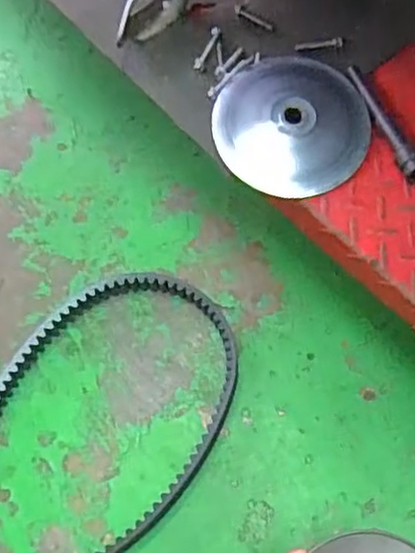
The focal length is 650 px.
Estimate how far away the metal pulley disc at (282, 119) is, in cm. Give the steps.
Edges: (211, 128), (371, 128)
Physical size ≈ 13.9 cm
Apparent size = 371 − 211 = 160 px
Distance = focal length × physical size ÷ apparent size = 650 × 13.9 ÷ 160 = 56.5 cm
